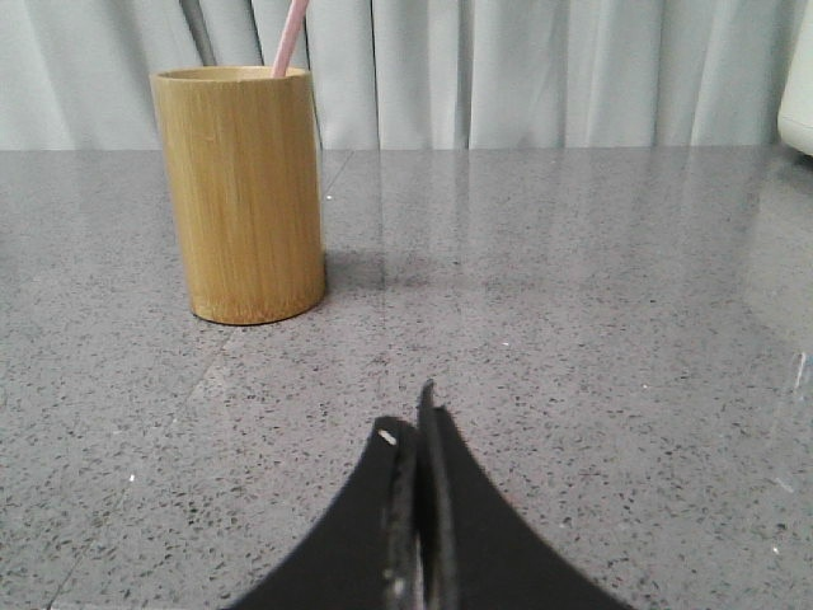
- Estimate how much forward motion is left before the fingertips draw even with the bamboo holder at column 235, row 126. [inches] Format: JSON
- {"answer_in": 8.5}
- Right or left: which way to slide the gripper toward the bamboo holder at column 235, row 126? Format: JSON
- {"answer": "left"}
